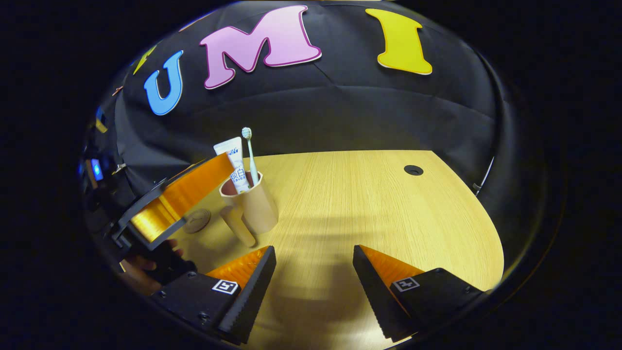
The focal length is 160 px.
The cup seen at (253, 204) sits 8 inches from the camera.
Comparing the small round brown disc seen at (197, 219) and the surface at (392, 153), the more distant object is the surface at (392, 153).
The estimated depth of the surface at (367, 209) from the camera is 10 inches.
The z-distance from the camera to the surface at (290, 175) is 16 inches.
The depth of the surface at (362, 165) is 15 inches.
